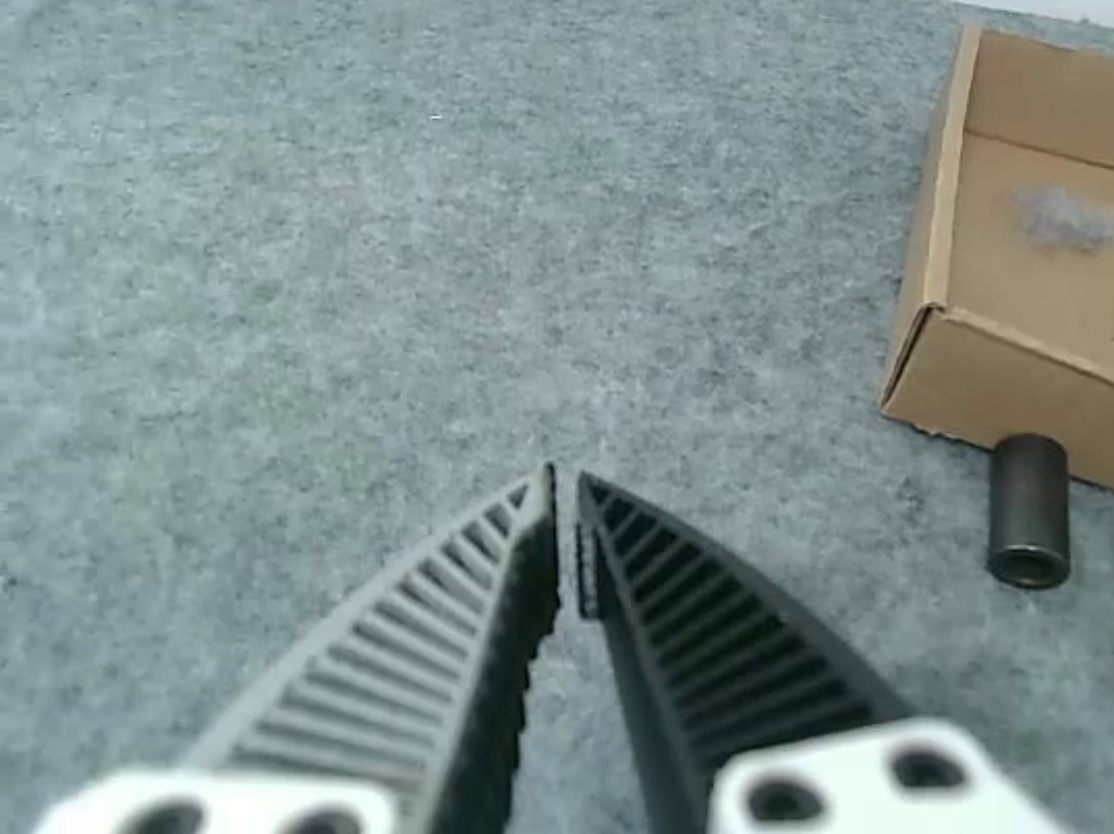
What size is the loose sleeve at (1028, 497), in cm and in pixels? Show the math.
Real size ≈ 3.5 cm
Endpoints: (1028, 434), (1028, 588)
Size in the image = 588 − 434 = 154 px
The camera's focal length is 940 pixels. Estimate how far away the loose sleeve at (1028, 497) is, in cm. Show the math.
Distance from the camera = focal length × real size / size in the image = 940 × 3.5 / 154 = 21.4 cm
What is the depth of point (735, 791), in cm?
7.2
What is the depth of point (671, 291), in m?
0.259
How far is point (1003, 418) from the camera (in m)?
0.223
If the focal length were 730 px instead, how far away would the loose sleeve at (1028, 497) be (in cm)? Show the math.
Distance from the camera = focal length × real size / size in the image = 730 × 3.5 / 154 = 16.6 cm
